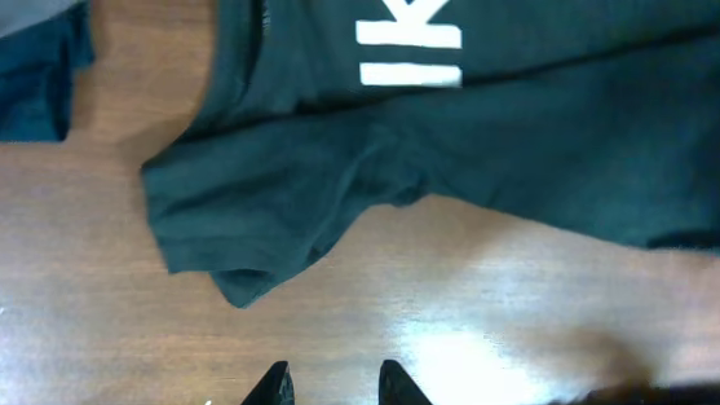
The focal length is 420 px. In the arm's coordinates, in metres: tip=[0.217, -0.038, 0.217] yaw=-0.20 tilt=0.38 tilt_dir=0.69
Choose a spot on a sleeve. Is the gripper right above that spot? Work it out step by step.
Sleeve: at (263, 221)
Going straight down, the gripper lands at: (267, 238)
Offset right in the image ≈ -0.003 m
Offset up in the image ≈ 0.011 m
Image right, in the arm's axes = (cos(yaw), sin(yaw)) = (cos(-0.20), sin(-0.20)) = (0.980, -0.199)
Image up, in the arm's axes = (-sin(yaw), cos(yaw)) = (0.199, 0.980)
Move = offset right × image right + offset up × image up = -0.003 × (0.980, -0.199) + 0.011 × (0.199, 0.980) = (-0.001, 0.011) m
Target = tip + move = (0.217, -0.038) + (-0.001, 0.011) = (0.216, -0.027) m
Length of the move = √((-0.001)² + 0.011²) = 0.011 m
Lined up (within 0.02 m)? 0.011 < 0.02, so yes
